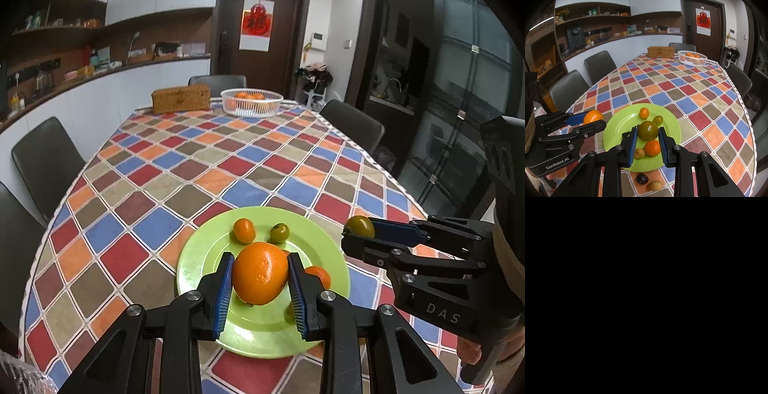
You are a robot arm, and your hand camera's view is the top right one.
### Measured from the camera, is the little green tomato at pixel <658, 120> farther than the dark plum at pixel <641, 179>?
yes

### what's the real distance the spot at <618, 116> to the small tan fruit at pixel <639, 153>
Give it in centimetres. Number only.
14.9

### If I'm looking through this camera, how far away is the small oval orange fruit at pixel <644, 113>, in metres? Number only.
0.283

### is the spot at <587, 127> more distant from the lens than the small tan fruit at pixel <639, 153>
no

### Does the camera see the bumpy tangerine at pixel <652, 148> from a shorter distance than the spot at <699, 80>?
yes

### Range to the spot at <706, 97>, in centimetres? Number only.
35.2

